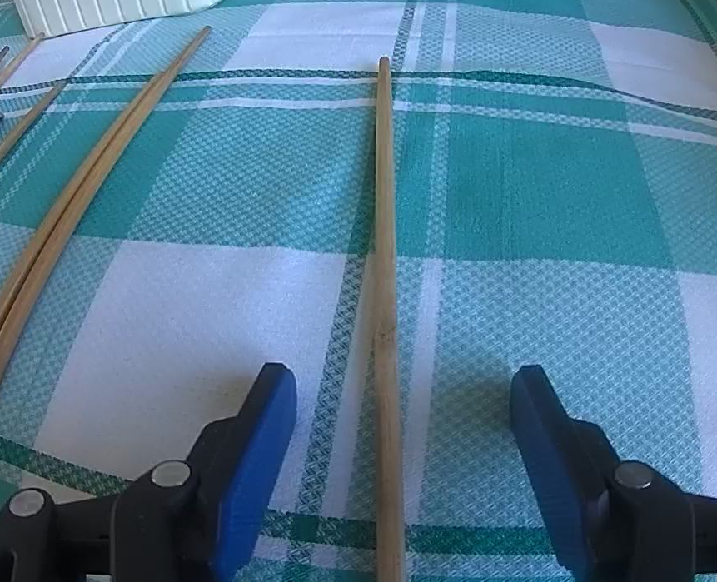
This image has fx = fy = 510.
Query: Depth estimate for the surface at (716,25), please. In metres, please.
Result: 0.222 m
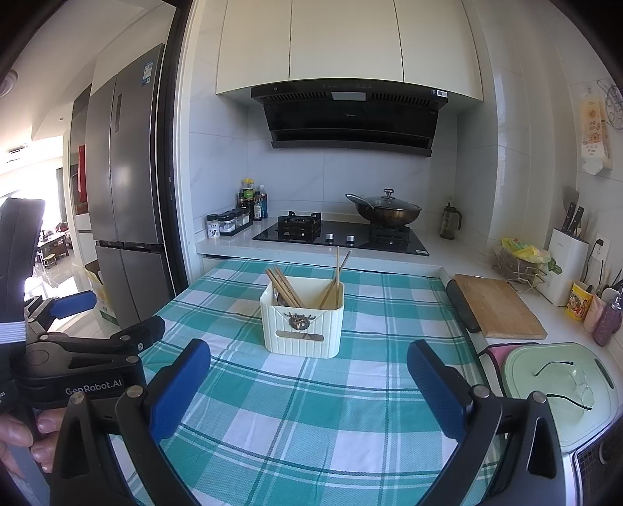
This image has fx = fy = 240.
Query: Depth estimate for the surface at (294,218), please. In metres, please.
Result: 1.175 m
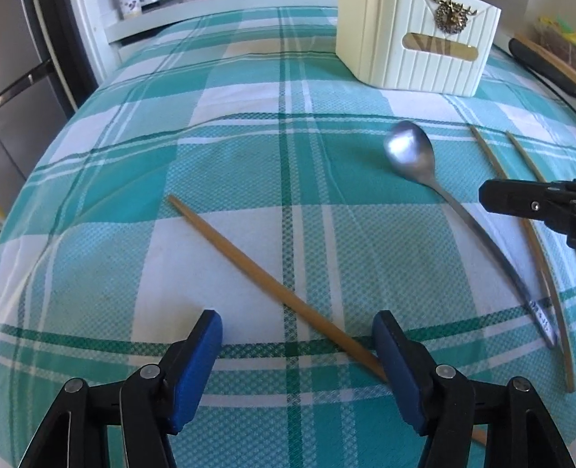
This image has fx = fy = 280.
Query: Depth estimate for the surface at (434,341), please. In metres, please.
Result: 0.110 m
